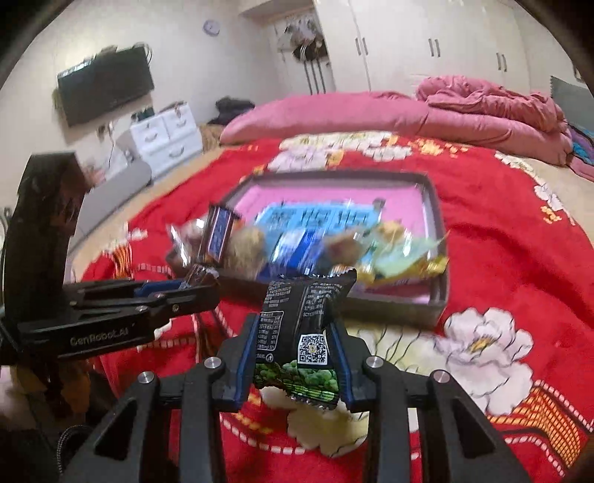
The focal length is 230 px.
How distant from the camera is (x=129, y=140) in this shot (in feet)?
3.434

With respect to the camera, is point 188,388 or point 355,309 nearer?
point 188,388

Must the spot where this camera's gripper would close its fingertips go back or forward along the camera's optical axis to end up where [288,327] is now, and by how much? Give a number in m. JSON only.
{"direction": "back", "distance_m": 0.028}

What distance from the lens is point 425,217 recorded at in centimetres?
23.9

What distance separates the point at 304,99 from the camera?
0.673m

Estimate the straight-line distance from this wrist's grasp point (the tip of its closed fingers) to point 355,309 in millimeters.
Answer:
58

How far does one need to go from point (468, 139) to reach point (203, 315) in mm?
760

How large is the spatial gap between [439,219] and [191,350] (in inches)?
10.89

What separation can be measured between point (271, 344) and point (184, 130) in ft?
5.933

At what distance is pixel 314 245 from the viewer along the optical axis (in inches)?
8.49

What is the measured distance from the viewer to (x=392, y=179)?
298mm

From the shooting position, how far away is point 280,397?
14.0 cm

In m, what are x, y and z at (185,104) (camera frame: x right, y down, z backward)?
(-0.828, -1.173, -1.283)

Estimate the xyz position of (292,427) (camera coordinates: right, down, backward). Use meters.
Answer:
(-0.001, 0.111, -0.122)

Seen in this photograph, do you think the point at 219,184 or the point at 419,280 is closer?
the point at 419,280

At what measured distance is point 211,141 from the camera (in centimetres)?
153.8

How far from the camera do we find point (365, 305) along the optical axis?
0.525 ft

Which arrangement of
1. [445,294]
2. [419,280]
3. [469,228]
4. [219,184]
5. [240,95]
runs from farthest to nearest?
[240,95] > [219,184] > [469,228] > [419,280] > [445,294]

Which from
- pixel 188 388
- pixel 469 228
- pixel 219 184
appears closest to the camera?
pixel 188 388

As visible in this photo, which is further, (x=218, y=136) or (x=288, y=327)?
(x=218, y=136)

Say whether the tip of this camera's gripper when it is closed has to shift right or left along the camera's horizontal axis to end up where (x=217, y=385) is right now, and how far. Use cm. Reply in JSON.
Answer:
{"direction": "left", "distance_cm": 2.8}

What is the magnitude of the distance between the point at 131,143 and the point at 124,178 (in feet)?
0.926

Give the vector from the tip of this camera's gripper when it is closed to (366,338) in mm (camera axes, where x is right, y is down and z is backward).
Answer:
(53, 23, -29)

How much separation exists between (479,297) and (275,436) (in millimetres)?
196

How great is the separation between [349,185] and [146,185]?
1.410 m

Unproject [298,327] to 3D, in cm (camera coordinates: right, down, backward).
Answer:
(0.2, 3.0, -9.9)

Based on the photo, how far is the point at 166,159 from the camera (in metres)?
1.301
